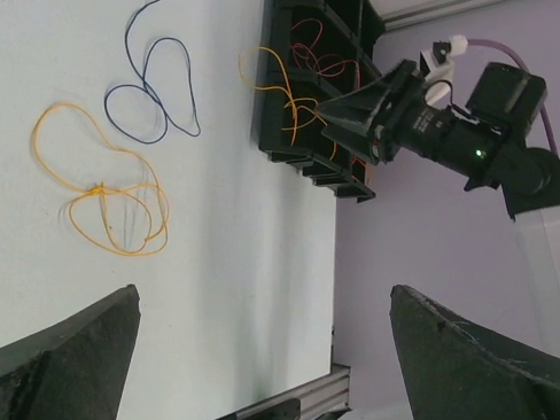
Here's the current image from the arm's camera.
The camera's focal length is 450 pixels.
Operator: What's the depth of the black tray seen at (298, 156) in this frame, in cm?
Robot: 68.1 centimeters.
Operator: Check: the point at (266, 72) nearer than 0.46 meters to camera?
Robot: No.
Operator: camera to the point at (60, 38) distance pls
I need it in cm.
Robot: 42.5 centimeters.
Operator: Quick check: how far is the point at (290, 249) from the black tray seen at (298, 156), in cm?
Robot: 16.6 centimeters.
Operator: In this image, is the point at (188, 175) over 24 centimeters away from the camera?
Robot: Yes.
